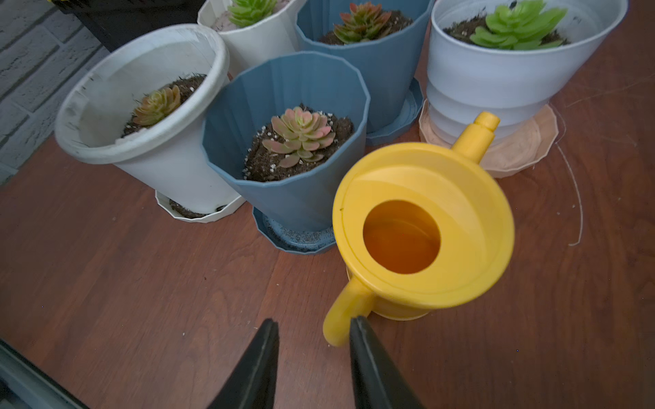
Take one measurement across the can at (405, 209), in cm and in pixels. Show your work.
True size: about 8.8 cm
Endpoints: (384, 147), (439, 308)
Apparent size = sqrt((439 - 384)^2 + (308 - 147)^2) = 170 px
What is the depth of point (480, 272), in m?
0.111
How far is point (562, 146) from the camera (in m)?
0.258
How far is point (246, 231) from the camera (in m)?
0.285
